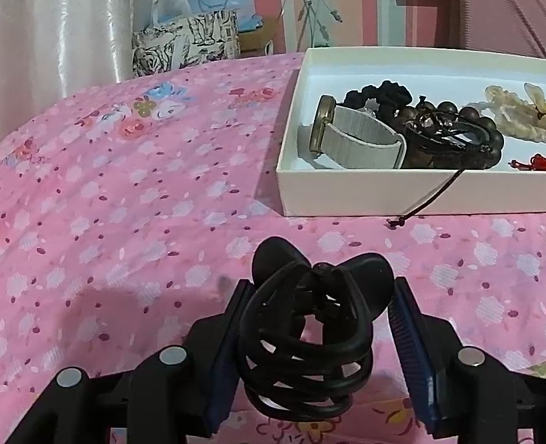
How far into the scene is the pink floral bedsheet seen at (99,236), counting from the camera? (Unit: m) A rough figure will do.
approximately 0.23 metres
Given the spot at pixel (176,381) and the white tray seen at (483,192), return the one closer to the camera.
the spot at pixel (176,381)
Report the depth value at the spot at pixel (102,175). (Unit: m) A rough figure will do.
approximately 0.28 metres
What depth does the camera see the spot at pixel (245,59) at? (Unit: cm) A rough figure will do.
approximately 45 centimetres
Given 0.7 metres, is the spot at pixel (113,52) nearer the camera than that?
yes
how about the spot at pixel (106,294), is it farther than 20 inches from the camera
no
